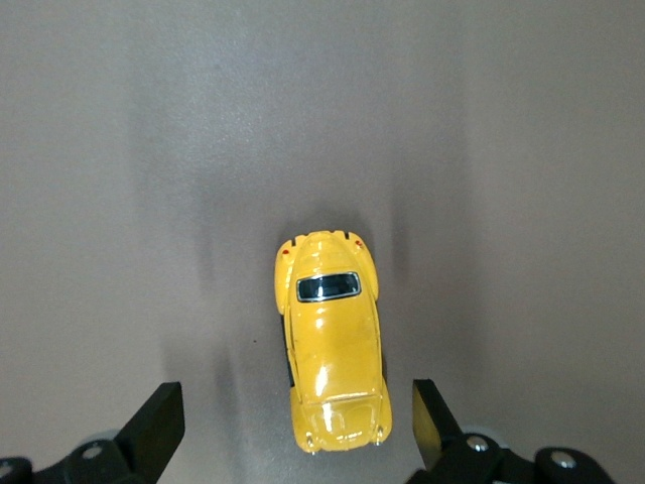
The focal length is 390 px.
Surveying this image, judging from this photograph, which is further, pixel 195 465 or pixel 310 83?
pixel 195 465

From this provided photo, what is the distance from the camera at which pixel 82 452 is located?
0.332 ft

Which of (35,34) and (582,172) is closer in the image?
(35,34)

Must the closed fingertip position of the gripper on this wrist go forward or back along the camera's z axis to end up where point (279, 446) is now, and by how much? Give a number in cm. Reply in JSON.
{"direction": "forward", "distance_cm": 4.1}

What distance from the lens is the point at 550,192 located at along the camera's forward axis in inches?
7.75

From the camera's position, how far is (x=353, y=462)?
209mm

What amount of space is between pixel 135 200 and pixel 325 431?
140 millimetres

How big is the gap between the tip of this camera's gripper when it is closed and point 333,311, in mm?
34

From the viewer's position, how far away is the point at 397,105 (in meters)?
0.186

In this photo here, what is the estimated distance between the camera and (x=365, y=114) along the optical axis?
185mm

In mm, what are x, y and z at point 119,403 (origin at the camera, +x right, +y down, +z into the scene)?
(-103, 81, 195)

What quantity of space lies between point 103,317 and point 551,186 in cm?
23.2

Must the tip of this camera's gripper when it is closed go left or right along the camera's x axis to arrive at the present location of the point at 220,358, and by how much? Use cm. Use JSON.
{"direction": "left", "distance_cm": 4.2}

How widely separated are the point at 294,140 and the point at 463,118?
8.2 cm

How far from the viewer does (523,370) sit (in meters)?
0.209

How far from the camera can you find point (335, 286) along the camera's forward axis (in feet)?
0.564

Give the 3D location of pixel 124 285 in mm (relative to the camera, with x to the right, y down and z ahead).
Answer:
(-97, 20, 188)

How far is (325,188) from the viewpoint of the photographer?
189 millimetres

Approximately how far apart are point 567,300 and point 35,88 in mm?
279

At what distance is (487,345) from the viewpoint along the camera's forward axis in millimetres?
205

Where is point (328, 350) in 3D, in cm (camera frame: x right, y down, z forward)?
(0.1, 4.6, 17.0)

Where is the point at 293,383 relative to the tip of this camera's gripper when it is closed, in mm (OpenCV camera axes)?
(-4, 9, 27)

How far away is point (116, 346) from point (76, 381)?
0.027 m

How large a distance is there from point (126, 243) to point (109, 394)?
0.077m
